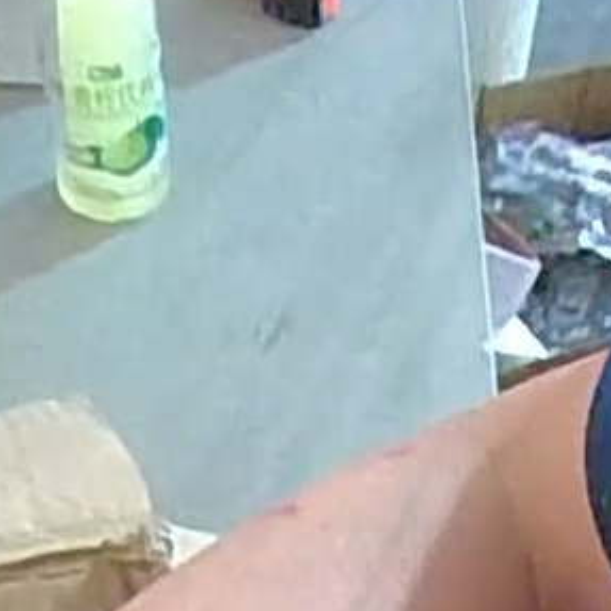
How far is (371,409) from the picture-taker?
74.4 centimetres

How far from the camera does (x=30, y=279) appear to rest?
0.783m

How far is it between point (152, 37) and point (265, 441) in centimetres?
20.9

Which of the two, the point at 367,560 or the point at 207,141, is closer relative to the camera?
the point at 367,560

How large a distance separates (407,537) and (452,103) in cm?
56.1

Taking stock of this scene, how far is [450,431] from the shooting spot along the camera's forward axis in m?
0.360

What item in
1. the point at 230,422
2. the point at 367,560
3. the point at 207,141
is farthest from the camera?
the point at 207,141

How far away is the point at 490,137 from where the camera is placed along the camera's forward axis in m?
1.490

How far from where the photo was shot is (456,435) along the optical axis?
35.9cm

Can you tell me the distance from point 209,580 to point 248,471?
390 millimetres

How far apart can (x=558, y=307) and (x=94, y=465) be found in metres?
0.886

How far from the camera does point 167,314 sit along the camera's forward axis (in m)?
0.769

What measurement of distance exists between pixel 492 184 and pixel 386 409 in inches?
29.47

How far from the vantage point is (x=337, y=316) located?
78.0 cm

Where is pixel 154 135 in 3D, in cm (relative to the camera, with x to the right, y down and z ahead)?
(-7.7, -8.6, 78.6)

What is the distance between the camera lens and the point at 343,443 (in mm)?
734

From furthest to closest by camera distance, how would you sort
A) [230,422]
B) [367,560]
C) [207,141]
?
[207,141] > [230,422] > [367,560]

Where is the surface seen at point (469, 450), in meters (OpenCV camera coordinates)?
(0.039, 0.034, 0.354)

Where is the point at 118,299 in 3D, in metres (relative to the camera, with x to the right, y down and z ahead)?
(-0.096, -0.003, 0.779)

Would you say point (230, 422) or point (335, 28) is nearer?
point (230, 422)

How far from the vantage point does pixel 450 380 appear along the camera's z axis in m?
0.760

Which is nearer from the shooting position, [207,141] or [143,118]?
[143,118]

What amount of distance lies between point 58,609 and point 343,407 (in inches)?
13.51
